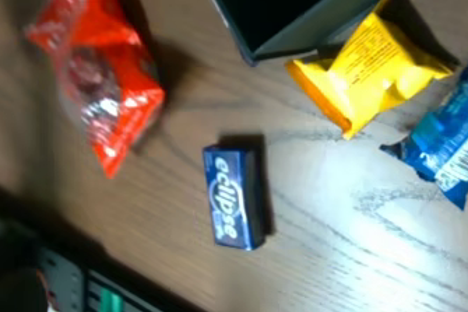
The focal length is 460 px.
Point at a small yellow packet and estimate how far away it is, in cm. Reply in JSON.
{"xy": [358, 84], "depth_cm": 26.0}
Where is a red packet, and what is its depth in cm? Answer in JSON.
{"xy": [81, 30], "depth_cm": 35.6}
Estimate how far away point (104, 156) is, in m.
0.372
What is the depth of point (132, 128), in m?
0.349
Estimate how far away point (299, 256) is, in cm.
34.2
